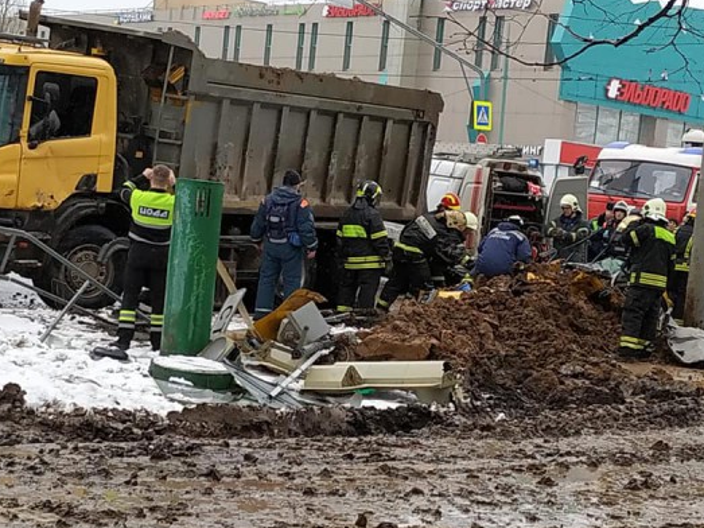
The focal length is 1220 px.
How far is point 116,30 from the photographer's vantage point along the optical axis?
14.0 meters

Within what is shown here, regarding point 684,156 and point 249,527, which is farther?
point 684,156

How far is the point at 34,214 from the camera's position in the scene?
1290 centimetres

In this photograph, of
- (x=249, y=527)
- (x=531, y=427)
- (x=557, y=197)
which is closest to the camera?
(x=249, y=527)

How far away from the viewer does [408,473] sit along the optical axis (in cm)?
747

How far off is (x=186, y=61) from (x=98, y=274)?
262cm

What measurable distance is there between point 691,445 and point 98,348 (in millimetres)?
4797

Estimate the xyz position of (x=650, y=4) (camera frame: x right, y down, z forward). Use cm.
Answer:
(181, -157, 741)

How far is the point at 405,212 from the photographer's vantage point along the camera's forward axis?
1669 cm

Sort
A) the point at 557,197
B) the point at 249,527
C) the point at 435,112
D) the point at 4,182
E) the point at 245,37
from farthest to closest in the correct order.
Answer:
the point at 245,37, the point at 557,197, the point at 435,112, the point at 4,182, the point at 249,527

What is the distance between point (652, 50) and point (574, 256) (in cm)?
825

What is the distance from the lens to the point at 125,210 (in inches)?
540

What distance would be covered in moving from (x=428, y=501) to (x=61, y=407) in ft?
9.58

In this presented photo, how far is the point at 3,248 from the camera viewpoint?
40.8 ft

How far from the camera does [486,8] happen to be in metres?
7.39

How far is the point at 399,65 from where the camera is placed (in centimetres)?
5602

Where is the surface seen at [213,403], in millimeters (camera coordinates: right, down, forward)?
(-1022, 1027, 8970)

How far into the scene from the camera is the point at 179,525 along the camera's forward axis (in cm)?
586

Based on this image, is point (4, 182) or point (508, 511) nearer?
point (508, 511)

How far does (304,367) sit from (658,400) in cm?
333

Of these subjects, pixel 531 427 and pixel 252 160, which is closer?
pixel 531 427

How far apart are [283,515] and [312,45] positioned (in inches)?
2135

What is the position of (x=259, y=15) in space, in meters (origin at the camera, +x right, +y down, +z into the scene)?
(-4.75, -12.69, 62.53)
